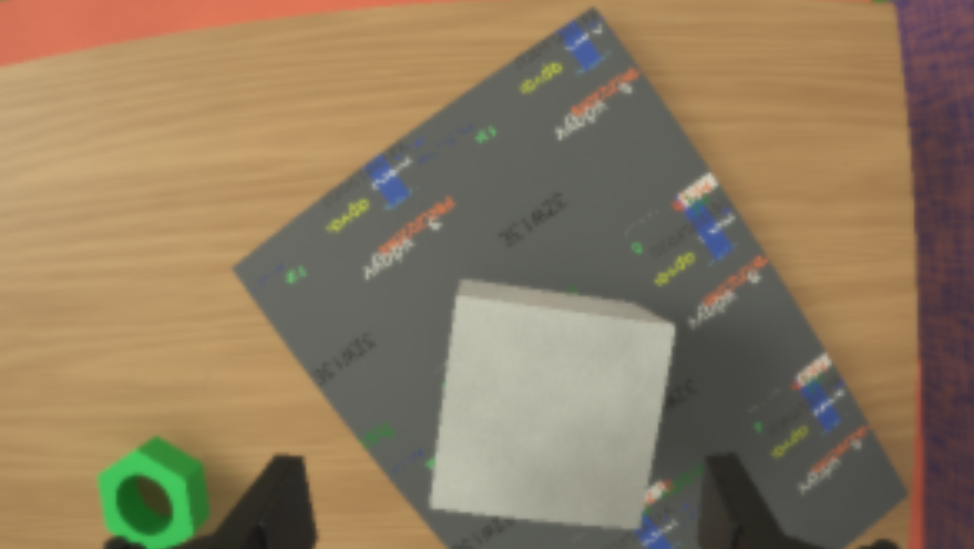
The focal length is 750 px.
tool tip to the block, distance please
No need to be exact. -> 0.06 m
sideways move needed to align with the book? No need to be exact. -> right: 0.02 m
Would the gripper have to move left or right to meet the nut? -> left
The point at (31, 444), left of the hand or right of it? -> left
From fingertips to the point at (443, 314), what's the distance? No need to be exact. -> 0.12 m
